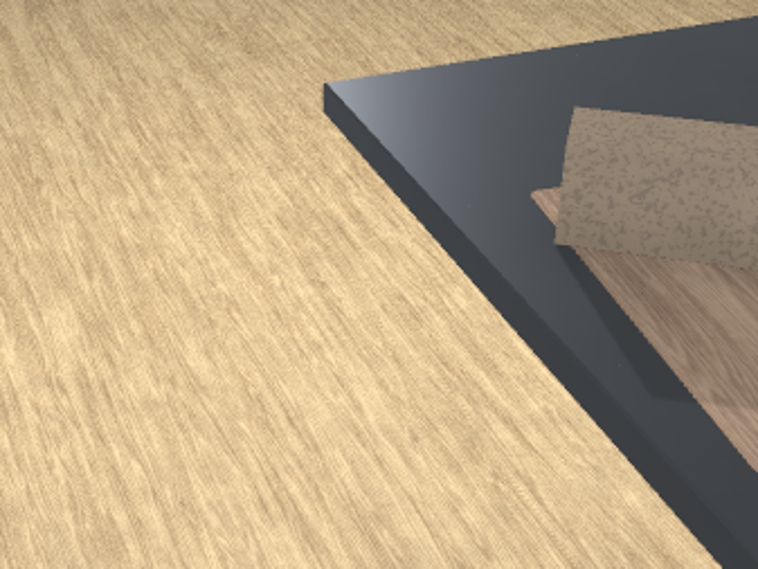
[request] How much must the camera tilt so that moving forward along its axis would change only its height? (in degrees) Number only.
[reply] 57
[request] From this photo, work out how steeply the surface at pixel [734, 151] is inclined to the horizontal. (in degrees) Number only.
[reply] 1
